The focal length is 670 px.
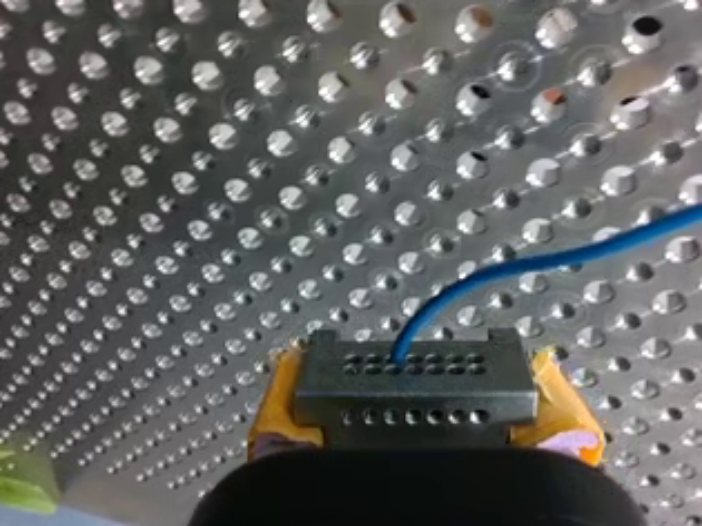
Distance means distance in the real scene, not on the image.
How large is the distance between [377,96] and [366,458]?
0.131 metres

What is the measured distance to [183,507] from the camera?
16.02 inches

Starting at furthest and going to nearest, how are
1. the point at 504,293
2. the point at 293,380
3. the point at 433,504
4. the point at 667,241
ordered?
the point at 504,293
the point at 667,241
the point at 293,380
the point at 433,504

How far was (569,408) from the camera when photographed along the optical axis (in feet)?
0.380

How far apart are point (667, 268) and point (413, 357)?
4.24 inches

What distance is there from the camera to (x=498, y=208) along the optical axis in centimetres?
20.0

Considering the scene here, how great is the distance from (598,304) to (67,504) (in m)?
0.403

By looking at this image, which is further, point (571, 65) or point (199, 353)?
point (199, 353)

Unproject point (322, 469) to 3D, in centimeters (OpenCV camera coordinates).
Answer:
(-0.3, 2.5, 8.1)

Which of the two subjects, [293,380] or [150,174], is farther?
[150,174]

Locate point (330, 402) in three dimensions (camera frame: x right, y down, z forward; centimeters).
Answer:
(-0.3, 2.4, 11.5)

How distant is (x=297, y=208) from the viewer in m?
0.228

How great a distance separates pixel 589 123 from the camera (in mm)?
174

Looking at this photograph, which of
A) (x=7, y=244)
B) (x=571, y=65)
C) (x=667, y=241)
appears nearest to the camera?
(x=571, y=65)

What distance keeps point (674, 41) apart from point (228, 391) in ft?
0.772

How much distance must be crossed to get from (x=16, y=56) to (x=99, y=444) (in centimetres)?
23.7

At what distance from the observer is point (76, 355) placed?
13.39 inches

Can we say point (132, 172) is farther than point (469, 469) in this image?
Yes

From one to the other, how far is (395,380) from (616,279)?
11.3 centimetres

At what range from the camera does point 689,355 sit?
20.9cm

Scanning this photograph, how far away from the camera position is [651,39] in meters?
0.156

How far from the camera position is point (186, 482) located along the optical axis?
15.26 inches

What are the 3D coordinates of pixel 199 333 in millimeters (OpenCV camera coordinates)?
(-65, 30, 292)
